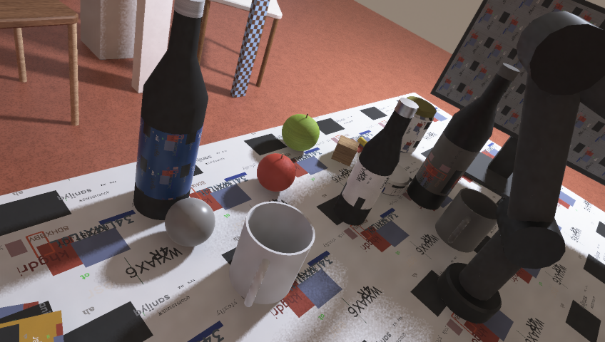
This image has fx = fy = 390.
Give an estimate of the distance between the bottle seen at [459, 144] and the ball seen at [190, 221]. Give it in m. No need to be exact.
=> about 0.49 m
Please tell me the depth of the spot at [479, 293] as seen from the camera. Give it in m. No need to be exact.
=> about 0.57 m
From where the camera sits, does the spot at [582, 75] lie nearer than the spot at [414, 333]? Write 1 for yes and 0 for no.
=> 1
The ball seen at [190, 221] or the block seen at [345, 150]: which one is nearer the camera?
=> the ball
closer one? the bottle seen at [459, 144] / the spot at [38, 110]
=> the bottle seen at [459, 144]
